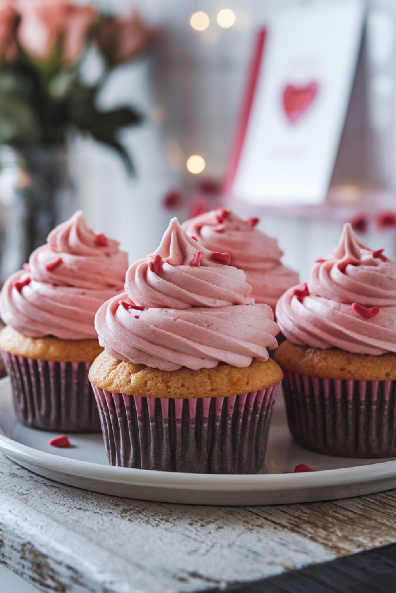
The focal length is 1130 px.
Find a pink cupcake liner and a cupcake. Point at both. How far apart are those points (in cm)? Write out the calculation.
Pink cupcake liner: pixel (187, 431), depth ~ 41.5 cm
Cupcake: pixel (185, 364), depth ~ 40.8 cm
Gap in the image plane ~ 2.5 cm
Depth gap = 41.5 - 40.8 = 0.7 cm
Distance = sqrt(gap in the image plane**2 + depth gap**2) = sqrt(2.5**2 + 0.7**2) = 2.6 cm
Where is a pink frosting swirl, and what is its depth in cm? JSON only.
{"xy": [186, 310], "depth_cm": 41.1}
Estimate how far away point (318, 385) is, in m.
0.442
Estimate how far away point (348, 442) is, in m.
0.438
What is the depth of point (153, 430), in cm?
41.6
